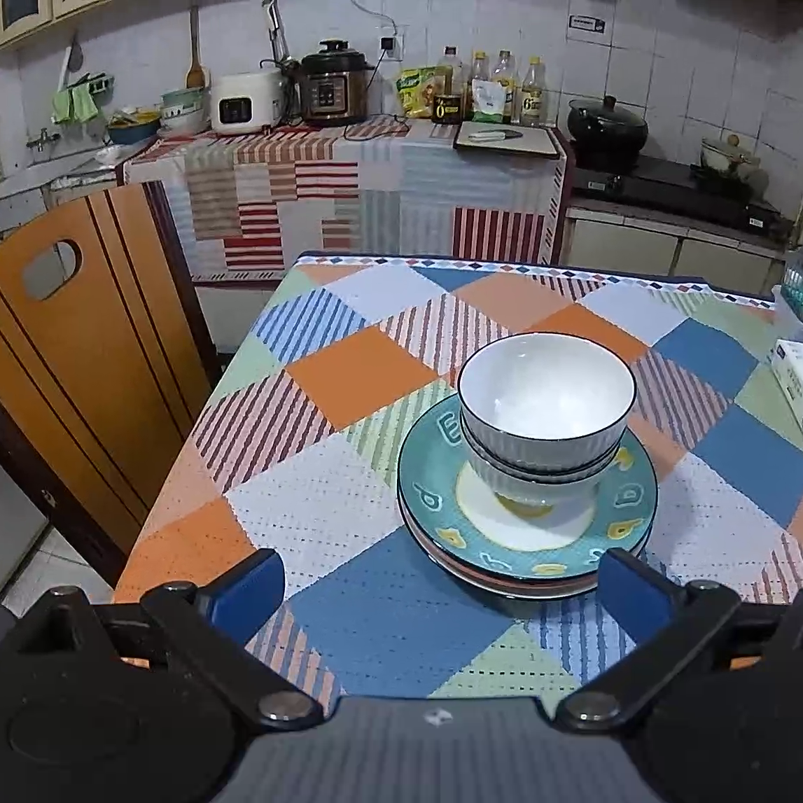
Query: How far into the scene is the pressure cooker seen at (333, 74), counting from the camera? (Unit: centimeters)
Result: 126 cm or so.
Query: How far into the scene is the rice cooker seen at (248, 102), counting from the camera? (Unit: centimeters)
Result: 128 cm or so.
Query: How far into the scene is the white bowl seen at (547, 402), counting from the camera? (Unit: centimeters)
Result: 37 cm or so.
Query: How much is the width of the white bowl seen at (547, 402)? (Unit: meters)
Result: Close to 0.11 m.
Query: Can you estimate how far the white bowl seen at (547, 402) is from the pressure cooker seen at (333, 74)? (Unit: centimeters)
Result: Roughly 142 cm.
